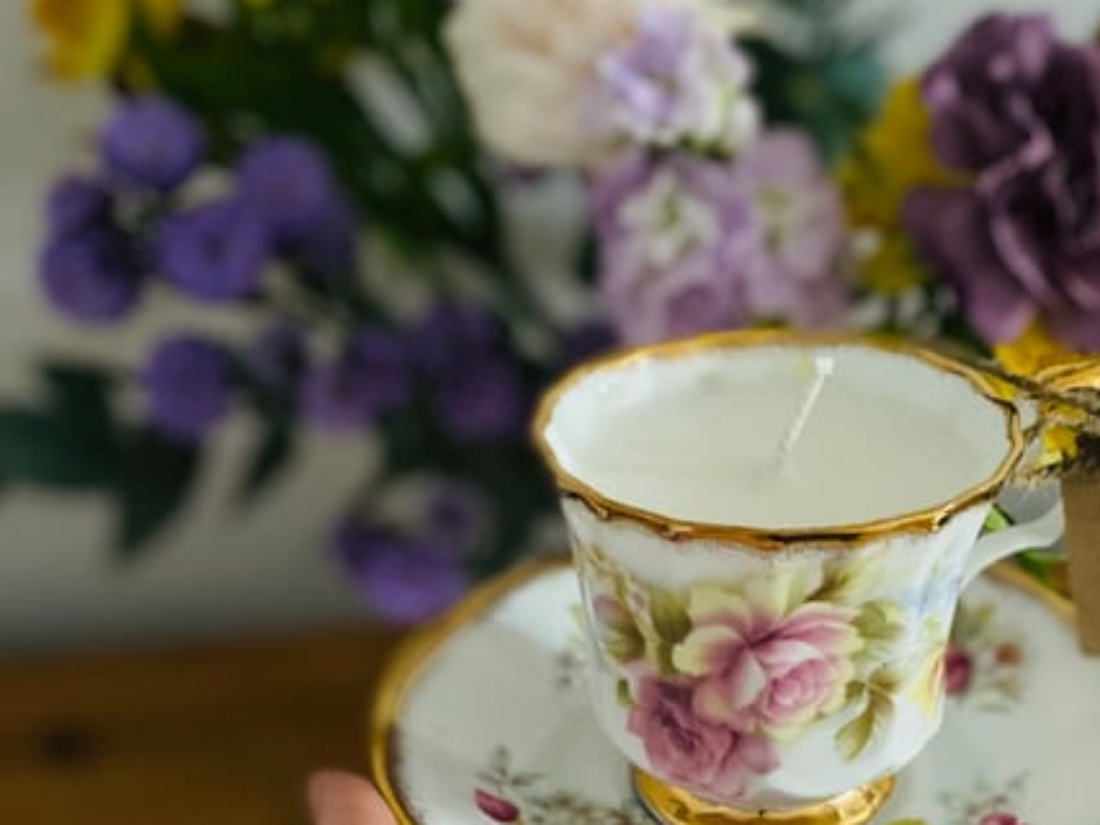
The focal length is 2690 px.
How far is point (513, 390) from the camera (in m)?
0.598
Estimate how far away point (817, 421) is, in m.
0.500
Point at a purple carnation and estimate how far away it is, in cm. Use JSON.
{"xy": [1062, 186], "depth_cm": 50.7}
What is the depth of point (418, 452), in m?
0.607
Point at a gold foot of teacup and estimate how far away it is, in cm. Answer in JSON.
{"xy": [761, 821], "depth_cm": 50.2}
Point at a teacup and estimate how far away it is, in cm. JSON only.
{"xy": [776, 563], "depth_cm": 45.5}
